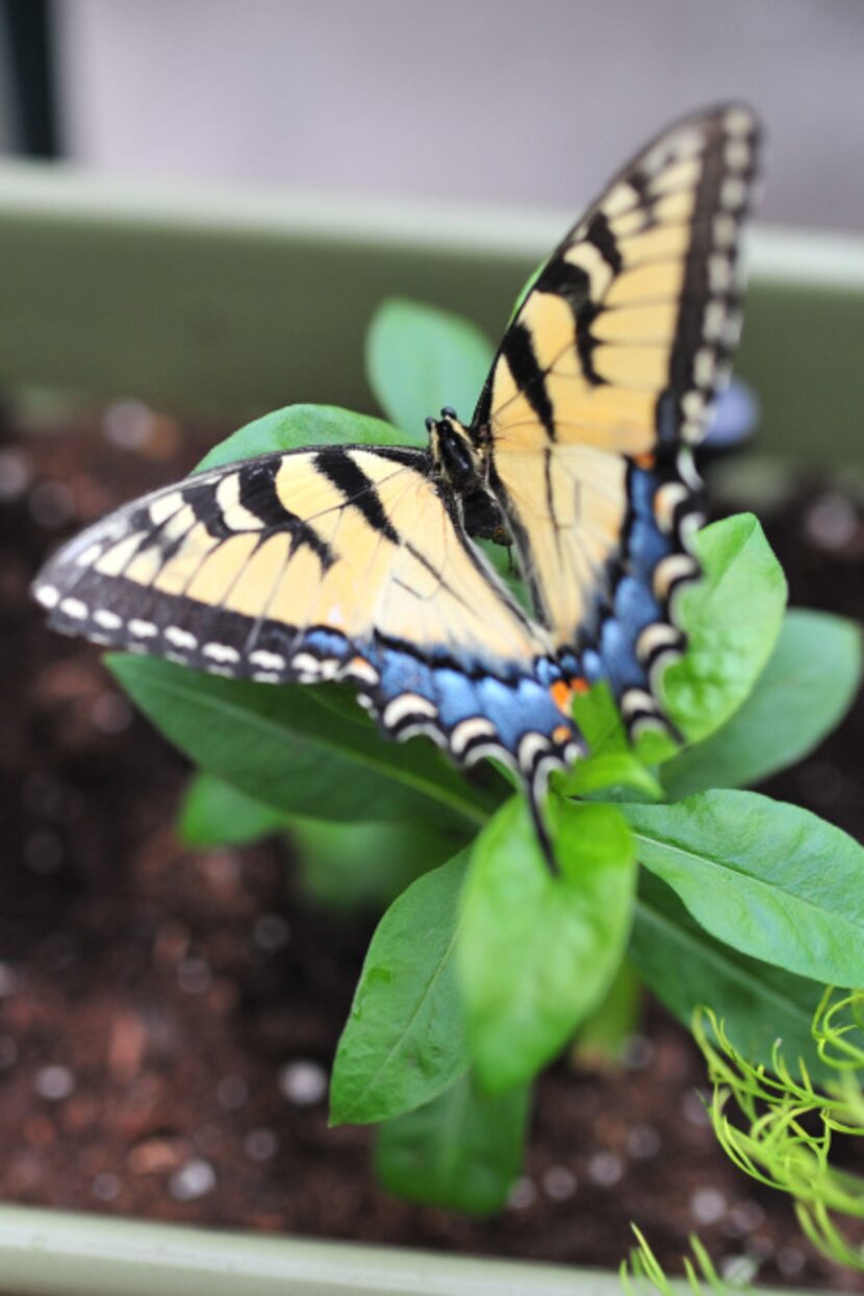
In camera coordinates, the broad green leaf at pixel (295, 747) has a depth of 10.4 in.
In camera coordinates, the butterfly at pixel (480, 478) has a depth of 9.8 in.
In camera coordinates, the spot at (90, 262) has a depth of 13.8 in.
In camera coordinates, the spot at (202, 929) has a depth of 13.1 in.
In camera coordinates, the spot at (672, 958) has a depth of 10.2 in.
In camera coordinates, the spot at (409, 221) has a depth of 13.4 in.
